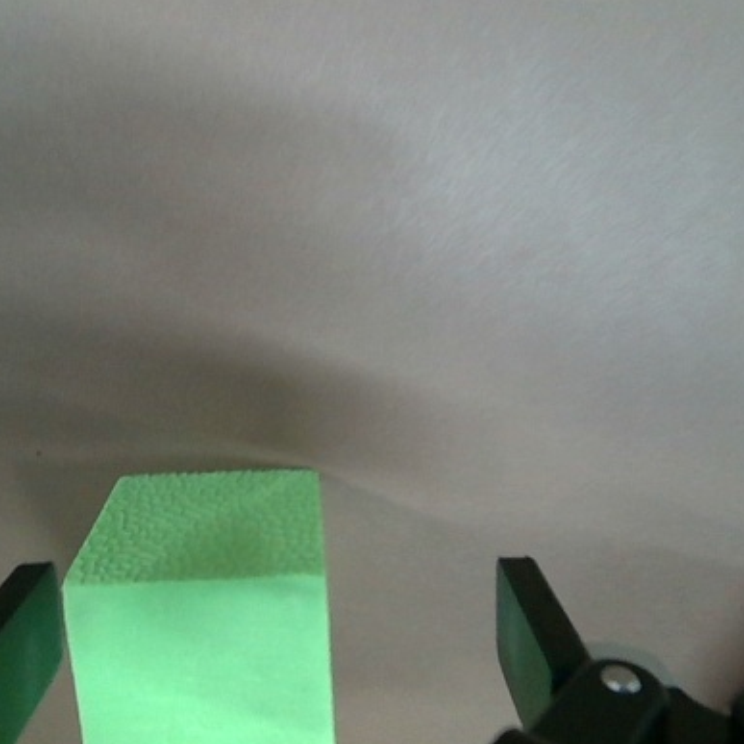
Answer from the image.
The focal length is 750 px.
Input: Tell the distance of the fingers tips to the green block. Tell me briefly.
Output: Roughly 1.9 centimeters.
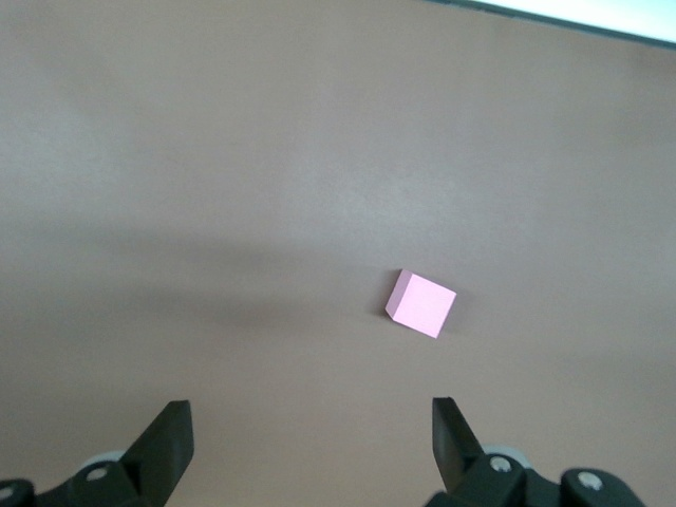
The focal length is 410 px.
Input: Tell the distance of the fingers tips to the pink block. Tell me briefly.
Output: Roughly 34.3 centimeters.
